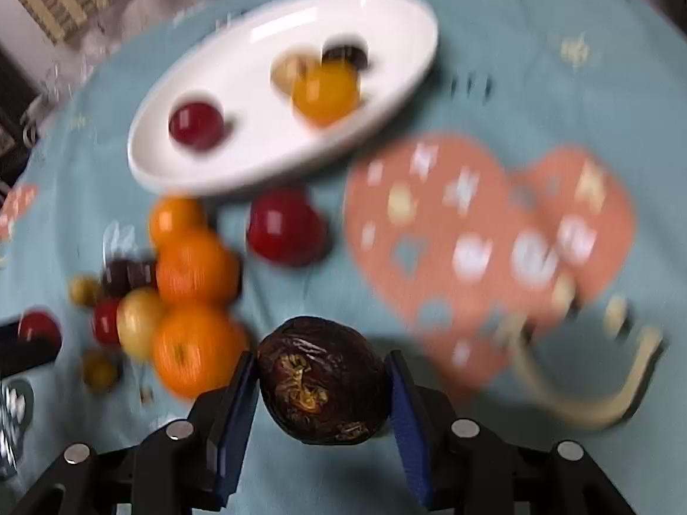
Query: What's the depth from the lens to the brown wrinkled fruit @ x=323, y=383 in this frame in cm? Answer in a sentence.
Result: The depth is 9.8 centimetres.
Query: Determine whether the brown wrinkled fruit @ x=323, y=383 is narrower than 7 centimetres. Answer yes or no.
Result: Yes
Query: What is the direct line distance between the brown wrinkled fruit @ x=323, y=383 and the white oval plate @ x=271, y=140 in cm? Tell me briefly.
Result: Roughly 18.2 centimetres in a straight line.
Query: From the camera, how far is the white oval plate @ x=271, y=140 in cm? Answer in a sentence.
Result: It's roughly 23.2 centimetres from the lens.
